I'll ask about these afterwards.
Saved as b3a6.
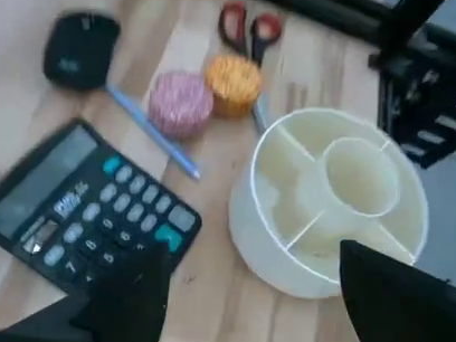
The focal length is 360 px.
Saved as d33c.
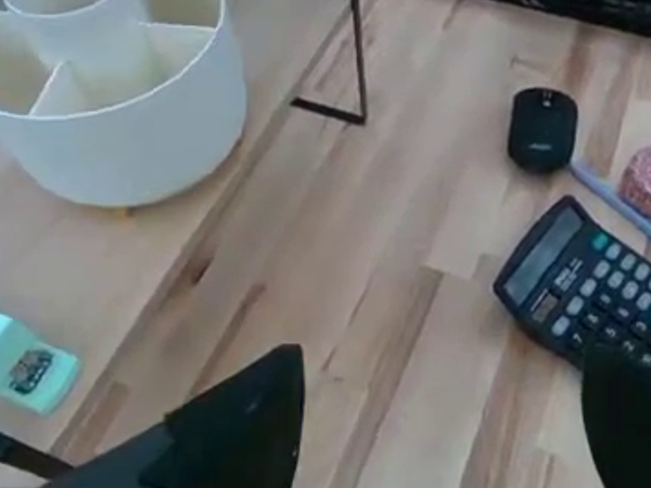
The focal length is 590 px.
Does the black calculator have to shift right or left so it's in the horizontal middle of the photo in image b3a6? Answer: Right.
